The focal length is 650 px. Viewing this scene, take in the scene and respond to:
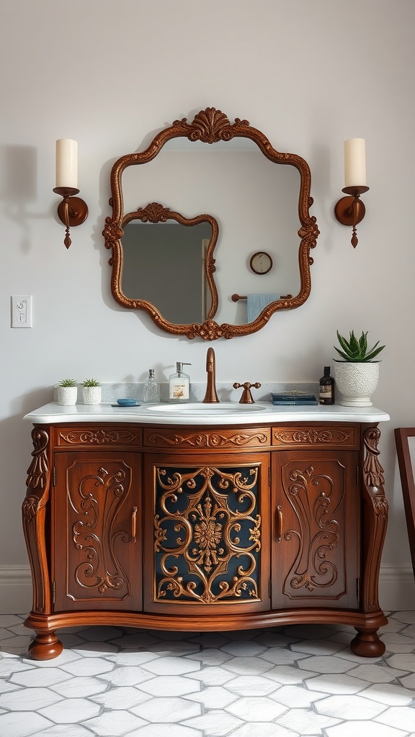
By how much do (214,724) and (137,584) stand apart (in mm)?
520

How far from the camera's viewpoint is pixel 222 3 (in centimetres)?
256

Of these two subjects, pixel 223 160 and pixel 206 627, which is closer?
pixel 206 627

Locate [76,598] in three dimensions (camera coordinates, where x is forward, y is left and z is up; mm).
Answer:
(2145, 437, -765)

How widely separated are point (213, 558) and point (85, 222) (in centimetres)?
138

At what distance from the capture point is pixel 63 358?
101 inches

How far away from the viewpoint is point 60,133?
8.36 feet

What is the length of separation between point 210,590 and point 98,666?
1.42ft

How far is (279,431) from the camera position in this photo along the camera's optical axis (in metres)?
2.12

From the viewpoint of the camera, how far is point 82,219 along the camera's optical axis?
2.52 meters

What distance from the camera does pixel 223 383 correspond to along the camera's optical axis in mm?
2561

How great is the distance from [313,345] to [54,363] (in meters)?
1.03

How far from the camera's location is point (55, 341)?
2.56 m

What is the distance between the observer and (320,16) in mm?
2559

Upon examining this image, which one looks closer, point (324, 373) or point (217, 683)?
point (217, 683)

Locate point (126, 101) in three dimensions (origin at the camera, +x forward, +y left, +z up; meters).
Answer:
(2.55, 0.32, 1.06)

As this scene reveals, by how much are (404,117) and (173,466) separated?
5.47 feet

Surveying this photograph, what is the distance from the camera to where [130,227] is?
8.30 feet

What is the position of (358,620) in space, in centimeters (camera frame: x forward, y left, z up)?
(212, -50, -83)

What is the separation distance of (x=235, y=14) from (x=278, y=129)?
491 millimetres
